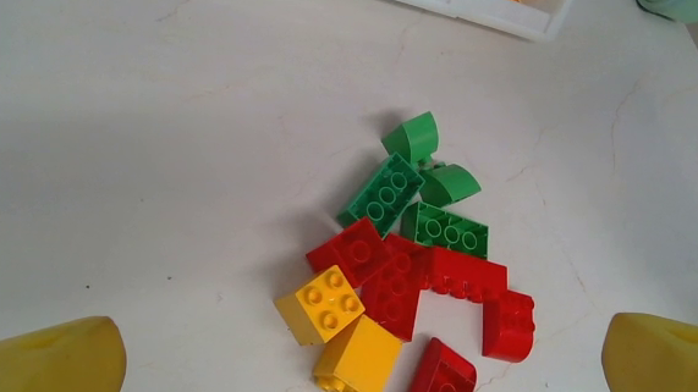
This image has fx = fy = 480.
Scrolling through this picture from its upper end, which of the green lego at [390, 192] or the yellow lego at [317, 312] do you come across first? the green lego
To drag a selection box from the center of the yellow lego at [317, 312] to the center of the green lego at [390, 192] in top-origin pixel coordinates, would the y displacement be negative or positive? negative
